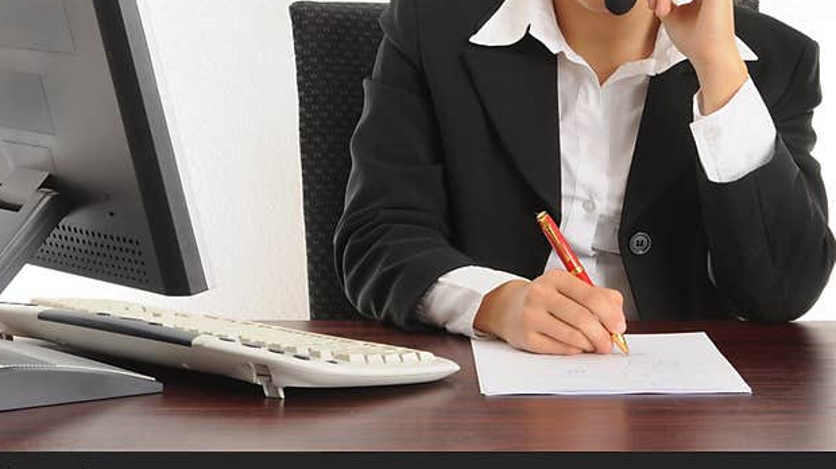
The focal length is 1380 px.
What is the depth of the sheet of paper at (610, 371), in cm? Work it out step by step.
Edge pixels: (474, 366), (731, 363)
Actual size ~ 19.9 cm
Size in pixels = sqrt((731 - 474)**2 + (366 - 363)**2) = 257 px
Distance from the camera = focal length * actual size / size in pixels = 1380 * 19.9 / 257 = 106.9 cm
